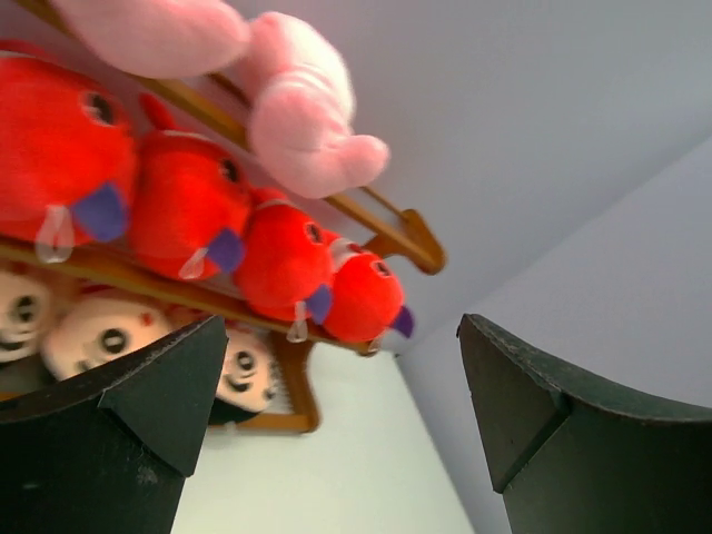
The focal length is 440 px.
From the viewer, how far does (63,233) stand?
25.7 cm

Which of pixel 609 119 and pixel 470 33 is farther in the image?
pixel 609 119

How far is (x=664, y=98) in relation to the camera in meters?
0.681

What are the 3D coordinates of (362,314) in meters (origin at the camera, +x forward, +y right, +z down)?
(0.458, 0.003, 0.043)

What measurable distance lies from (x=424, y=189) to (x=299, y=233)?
32.0 centimetres

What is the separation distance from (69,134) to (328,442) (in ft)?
1.736

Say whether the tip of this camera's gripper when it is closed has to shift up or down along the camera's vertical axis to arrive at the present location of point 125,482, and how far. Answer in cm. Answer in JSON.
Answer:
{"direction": "down", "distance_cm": 2.6}

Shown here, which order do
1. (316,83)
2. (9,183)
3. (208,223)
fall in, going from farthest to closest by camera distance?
(208,223), (316,83), (9,183)

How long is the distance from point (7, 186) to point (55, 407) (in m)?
0.229

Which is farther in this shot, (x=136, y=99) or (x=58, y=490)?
(x=136, y=99)

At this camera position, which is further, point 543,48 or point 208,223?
point 543,48

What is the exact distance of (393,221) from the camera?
0.582 metres

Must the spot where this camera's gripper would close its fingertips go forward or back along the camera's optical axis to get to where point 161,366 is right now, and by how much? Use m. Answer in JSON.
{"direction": "back", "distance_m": 0.048}

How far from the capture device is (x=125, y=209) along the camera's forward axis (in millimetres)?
274

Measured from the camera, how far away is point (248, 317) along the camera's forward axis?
0.419m

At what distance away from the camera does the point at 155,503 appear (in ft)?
0.322

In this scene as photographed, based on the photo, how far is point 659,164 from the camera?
0.820 metres

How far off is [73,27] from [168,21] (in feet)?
0.160

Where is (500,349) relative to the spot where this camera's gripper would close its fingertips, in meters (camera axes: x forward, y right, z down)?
(-0.041, 0.041, 0.003)

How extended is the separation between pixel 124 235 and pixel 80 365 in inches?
4.17

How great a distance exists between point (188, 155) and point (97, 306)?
151mm

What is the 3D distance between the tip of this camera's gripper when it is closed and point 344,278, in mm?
301

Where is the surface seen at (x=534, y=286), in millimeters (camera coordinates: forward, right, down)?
(918, 371, 28)

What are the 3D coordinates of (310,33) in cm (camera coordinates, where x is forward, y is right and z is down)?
(33.2, -3.7, -18.4)

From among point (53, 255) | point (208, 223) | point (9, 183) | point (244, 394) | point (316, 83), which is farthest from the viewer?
point (244, 394)

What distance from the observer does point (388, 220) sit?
1.871 feet

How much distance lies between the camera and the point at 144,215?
1.009 ft
